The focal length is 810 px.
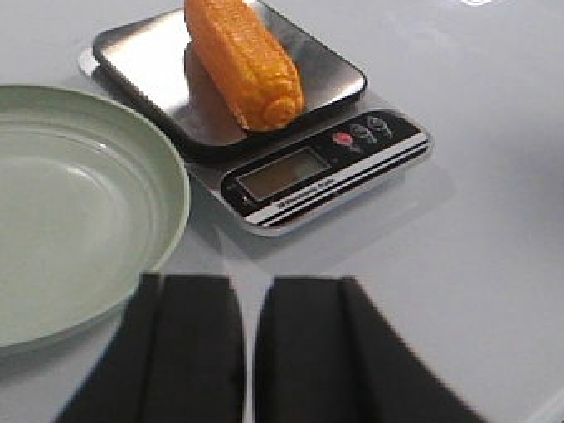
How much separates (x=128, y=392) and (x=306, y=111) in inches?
15.84

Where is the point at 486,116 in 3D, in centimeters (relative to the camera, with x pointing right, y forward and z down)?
(14.2, 56.7, -6.6)

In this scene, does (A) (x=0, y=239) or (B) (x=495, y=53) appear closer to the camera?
(A) (x=0, y=239)

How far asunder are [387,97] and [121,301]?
0.27 m

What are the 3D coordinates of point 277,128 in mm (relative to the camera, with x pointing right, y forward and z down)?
(-2, 452, -46)

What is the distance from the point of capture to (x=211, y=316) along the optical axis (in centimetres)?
10.2

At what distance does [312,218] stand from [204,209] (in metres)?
0.06

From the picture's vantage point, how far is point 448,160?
1.726 feet

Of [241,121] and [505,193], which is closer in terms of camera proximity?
[241,121]

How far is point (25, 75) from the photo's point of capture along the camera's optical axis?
54.6 cm

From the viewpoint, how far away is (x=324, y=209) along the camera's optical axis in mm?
446

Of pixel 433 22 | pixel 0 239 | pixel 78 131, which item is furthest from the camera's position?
pixel 433 22

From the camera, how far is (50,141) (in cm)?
47.9

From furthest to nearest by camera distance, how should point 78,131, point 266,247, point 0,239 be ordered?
point 78,131
point 266,247
point 0,239

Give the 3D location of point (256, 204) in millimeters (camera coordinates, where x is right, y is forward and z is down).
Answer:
(-14, 436, -4)

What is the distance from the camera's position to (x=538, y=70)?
2.028 ft

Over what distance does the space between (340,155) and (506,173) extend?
0.12 metres

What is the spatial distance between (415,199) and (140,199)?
0.17 metres

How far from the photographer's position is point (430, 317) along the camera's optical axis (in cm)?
42.7

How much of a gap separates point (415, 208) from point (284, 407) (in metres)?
0.41

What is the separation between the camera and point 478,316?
1.416ft

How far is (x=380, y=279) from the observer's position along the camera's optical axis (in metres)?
0.44

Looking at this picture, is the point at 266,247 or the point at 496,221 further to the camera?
the point at 496,221
